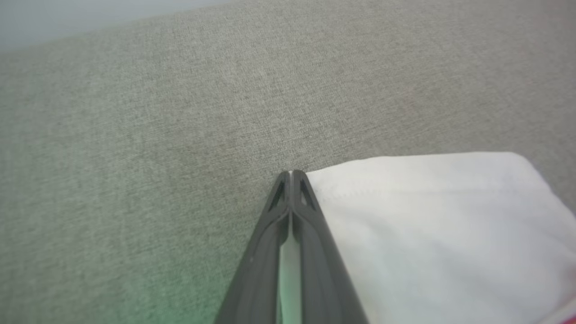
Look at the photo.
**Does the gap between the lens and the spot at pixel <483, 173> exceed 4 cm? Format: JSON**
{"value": true}

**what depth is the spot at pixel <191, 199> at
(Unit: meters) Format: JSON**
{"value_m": 0.090}

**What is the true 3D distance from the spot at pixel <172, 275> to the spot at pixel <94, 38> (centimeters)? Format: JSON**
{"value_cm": 14.1}

